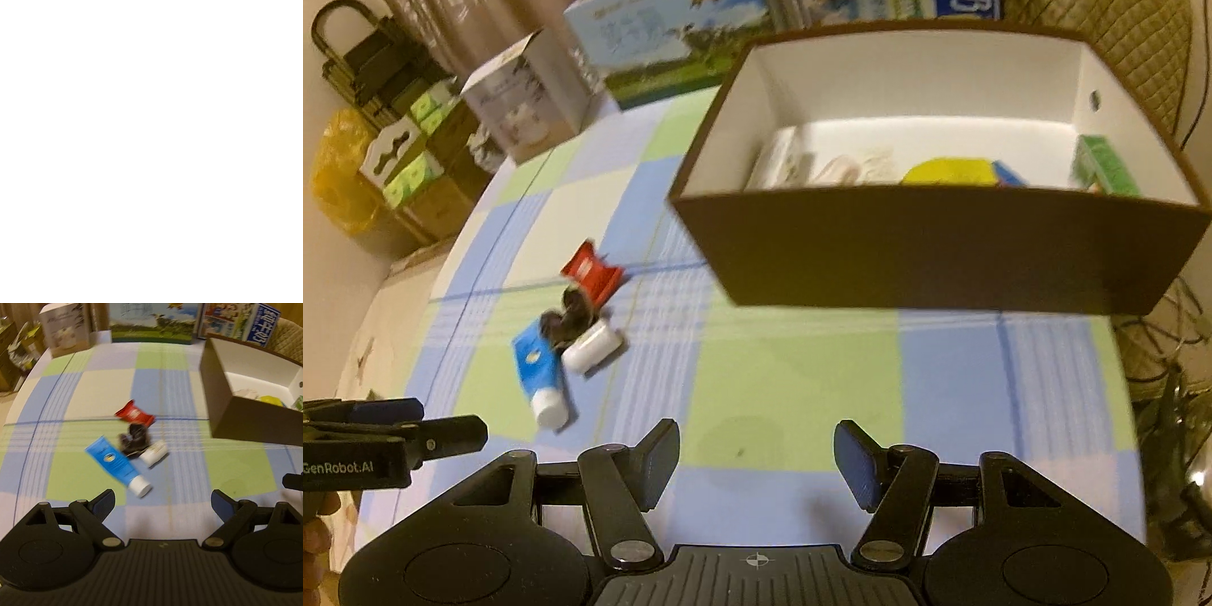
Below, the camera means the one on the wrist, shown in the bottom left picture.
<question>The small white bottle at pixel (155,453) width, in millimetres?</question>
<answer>About 29 millimetres.</answer>
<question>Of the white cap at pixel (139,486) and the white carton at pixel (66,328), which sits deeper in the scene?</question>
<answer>Looks like the white carton.</answer>
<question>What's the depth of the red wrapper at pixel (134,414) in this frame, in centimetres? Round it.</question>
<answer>Depth: 33 centimetres.</answer>
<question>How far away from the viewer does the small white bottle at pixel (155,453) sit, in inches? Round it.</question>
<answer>It's about 11 inches away.</answer>
